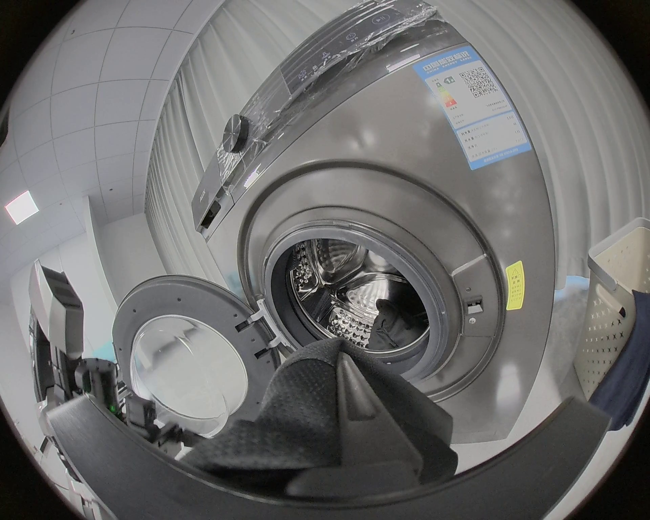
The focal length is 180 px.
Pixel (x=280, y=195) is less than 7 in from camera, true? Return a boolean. False
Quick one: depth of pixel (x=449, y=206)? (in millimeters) Roughly 138 mm
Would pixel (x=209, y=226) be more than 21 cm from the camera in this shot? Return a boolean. True
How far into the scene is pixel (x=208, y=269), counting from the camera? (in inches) Roughly 64.0 in
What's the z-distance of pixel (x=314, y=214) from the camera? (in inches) Roughly 8.8 in
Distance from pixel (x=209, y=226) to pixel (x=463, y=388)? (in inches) Roughly 23.0 in
